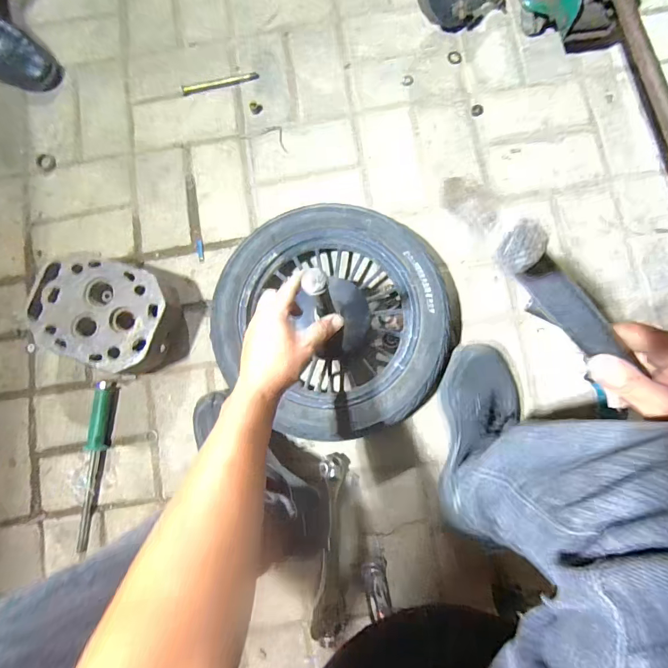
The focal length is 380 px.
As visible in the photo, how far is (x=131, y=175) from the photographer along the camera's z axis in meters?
0.676

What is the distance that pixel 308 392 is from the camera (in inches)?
22.58

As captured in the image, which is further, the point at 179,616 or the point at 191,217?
the point at 191,217

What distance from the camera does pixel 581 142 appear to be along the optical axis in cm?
65.2

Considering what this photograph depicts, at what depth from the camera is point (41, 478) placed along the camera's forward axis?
0.617 m

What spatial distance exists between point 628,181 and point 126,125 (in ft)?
2.859

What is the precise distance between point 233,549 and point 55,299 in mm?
501

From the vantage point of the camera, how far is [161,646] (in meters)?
0.210

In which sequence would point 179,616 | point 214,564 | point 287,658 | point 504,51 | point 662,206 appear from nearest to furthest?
point 179,616
point 214,564
point 287,658
point 662,206
point 504,51

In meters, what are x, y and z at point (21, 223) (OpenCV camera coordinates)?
(-0.560, -0.199, 0.689)

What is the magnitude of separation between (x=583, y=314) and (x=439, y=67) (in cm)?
62.1

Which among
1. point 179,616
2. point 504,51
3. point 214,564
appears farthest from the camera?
point 504,51

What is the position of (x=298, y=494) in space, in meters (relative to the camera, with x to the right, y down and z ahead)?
(-0.053, 0.238, 0.571)

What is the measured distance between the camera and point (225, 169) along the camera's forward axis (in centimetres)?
67.3

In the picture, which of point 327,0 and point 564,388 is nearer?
point 564,388

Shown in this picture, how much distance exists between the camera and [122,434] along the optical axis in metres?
0.616

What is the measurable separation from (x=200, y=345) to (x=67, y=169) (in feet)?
1.370

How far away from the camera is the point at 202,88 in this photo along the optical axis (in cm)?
70.1

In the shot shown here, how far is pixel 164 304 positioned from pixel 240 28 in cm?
55.0

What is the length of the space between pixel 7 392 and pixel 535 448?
30.66 inches

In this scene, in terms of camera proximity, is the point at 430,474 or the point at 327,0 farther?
the point at 327,0

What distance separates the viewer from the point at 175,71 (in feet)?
2.327

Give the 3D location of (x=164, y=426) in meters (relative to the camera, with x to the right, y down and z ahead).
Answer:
(-0.273, 0.149, 0.617)
